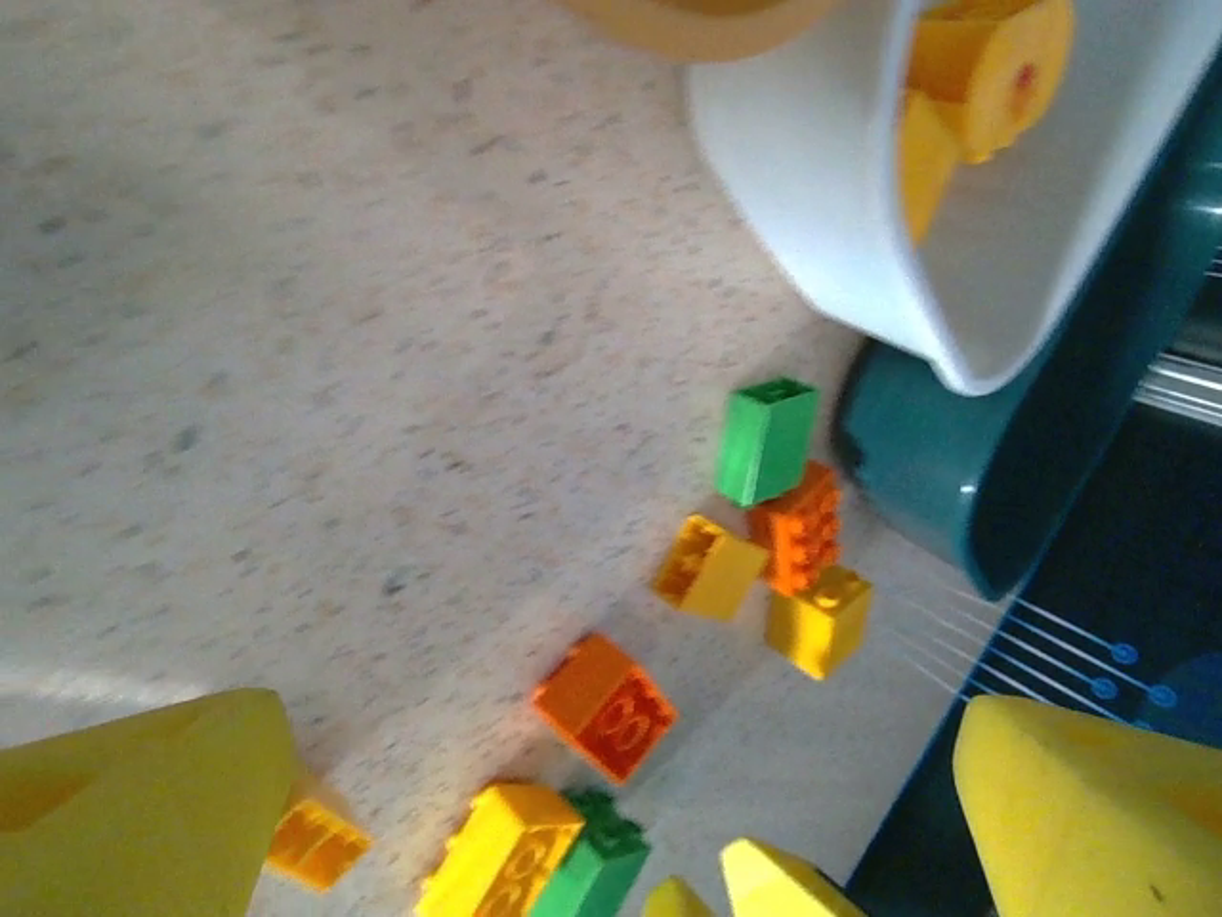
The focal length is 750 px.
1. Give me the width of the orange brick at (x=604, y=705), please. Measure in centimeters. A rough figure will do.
Around 3 centimeters, I'd say.
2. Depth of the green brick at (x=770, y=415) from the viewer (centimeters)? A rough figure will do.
Somewhere near 25 centimeters.
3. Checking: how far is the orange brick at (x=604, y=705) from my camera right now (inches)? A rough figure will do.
The orange brick at (x=604, y=705) sits about 9 inches away.
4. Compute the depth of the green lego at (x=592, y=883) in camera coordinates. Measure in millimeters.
I'd say 255 millimeters.
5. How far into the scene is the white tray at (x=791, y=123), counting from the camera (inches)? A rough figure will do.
I'd say 6 inches.
